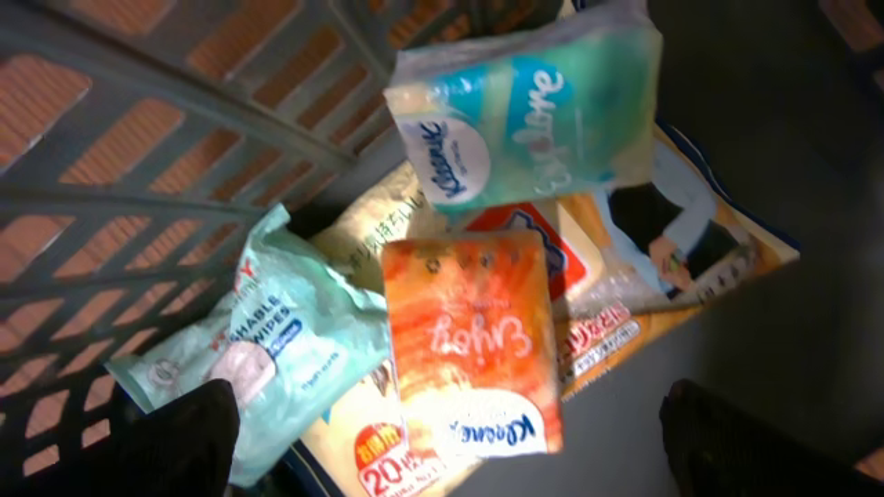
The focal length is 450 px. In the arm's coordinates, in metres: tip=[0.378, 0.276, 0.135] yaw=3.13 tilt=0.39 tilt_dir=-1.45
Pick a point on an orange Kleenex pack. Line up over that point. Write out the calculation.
Orange Kleenex pack: at (470, 338)
Going straight down, the gripper lands at: (450, 343)
Error right in the picture ≈ 0.007 m
Error up in the picture ≈ 0.002 m
Picture right, in the arm's axes = (cos(yaw), sin(yaw)) = (cos(3.13), sin(3.13)) = (-1.000, 0.012)
Picture up, in the arm's axes = (-sin(yaw), cos(yaw)) = (-0.012, -1.000)
Move = error right × picture right + error up × picture up = 0.007 × (-1.000, 0.012) + 0.002 × (-0.012, -1.000) = (-0.007, -0.002) m
Goal = tip + move = (0.378, 0.276) + (-0.007, -0.002) = (0.371, 0.274) m
Length of the move = √((-0.007)² + (-0.002)²) = 0.007 m
Lined up already (within 0.02 m)? 0.007 < 0.02, so yes
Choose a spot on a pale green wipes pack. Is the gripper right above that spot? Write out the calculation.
Pale green wipes pack: at (256, 344)
Going straight down, the gripper lands at: (450, 343)
Error right in the picture ≈ -0.073 m
Error up in the picture ≈ -0.008 m
Picture right, in the arm's axes = (cos(yaw), sin(yaw)) = (cos(3.13), sin(3.13)) = (-1.000, 0.012)
Picture up, in the arm's axes = (-sin(yaw), cos(yaw)) = (-0.012, -1.000)
Move = error right × picture right + error up × picture up = -0.073 × (-1.000, 0.012) + (-0.008) × (-0.012, -1.000) = (0.073, 0.007) m
Goal = tip + move = (0.378, 0.276) + (0.073, 0.007) = (0.451, 0.283) m
Length of the move = √(0.073² + 0.007²) = 0.073 m
Lined up (within 0.02 m)? 0.073 ≥ 0.02, so no
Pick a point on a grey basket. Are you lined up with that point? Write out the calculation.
Grey basket: at (165, 164)
Going straight down, the gripper lands at: (450, 343)
Error right in the picture ≈ -0.068 m
Error up in the picture ≈ 0.052 m
Picture right, in the arm's axes = (cos(yaw), sin(yaw)) = (cos(3.13), sin(3.13)) = (-1.000, 0.012)
Picture up, in the arm's axes = (-sin(yaw), cos(yaw)) = (-0.012, -1.000)
Move = error right × picture right + error up × picture up = -0.068 × (-1.000, 0.012) + 0.052 × (-0.012, -1.000) = (0.067, -0.053) m
Goal = tip + move = (0.378, 0.276) + (0.067, -0.053) = (0.445, 0.223) m
Length of the move = √(0.067² + (-0.053)²) = 0.085 m
Lined up (within 0.02 m)? 0.085 ≥ 0.02, so no
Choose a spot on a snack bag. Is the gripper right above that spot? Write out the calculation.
Snack bag: at (691, 249)
Going straight down, the gripper lands at: (450, 343)
Error right in the picture ≈ 0.087 m
Error up in the picture ≈ 0.029 m
Picture right, in the arm's axes = (cos(yaw), sin(yaw)) = (cos(3.13), sin(3.13)) = (-1.000, 0.012)
Picture up, in the arm's axes = (-sin(yaw), cos(yaw)) = (-0.012, -1.000)
Move = error right × picture right + error up × picture up = 0.087 × (-1.000, 0.012) + 0.029 × (-0.012, -1.000) = (-0.087, -0.028) m
Goal = tip + move = (0.378, 0.276) + (-0.087, -0.028) = (0.291, 0.248) m
Length of the move = √((-0.087)² + (-0.028)²) = 0.091 m
Lined up (within 0.02 m)? 0.091 ≥ 0.02, so no
